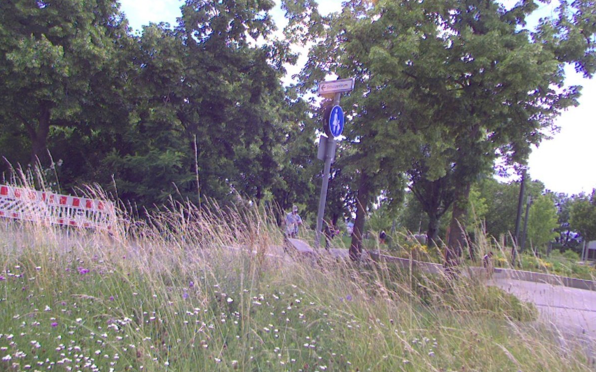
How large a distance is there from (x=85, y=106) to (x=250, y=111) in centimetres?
582

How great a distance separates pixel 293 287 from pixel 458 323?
2.66 meters

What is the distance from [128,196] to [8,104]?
587 cm

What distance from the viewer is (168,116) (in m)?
16.4

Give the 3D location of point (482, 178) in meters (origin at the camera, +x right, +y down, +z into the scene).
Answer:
(4.42, -0.16, 12.43)

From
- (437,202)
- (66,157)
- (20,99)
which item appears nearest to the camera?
(20,99)

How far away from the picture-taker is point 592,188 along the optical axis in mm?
33490

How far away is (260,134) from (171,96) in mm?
3494

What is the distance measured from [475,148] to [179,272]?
8857 mm

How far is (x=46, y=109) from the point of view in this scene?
56.8ft

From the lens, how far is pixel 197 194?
59.1 feet

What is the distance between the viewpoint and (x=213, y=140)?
725 inches

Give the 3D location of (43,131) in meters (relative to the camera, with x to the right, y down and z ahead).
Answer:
(-9.50, -1.98, 17.82)

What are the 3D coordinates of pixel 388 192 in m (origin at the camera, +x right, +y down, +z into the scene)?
(3.35, 0.24, 19.10)

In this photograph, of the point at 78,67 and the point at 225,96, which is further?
the point at 225,96

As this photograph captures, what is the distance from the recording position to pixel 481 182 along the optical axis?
12320 millimetres

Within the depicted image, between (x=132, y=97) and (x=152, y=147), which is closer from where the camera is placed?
(x=132, y=97)

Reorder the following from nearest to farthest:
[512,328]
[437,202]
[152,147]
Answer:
1. [512,328]
2. [152,147]
3. [437,202]

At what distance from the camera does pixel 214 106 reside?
18.6 metres

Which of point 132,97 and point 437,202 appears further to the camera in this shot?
point 437,202

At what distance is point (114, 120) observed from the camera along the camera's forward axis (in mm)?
16921

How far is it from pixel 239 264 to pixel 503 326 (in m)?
2.44

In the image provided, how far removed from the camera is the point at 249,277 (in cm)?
483
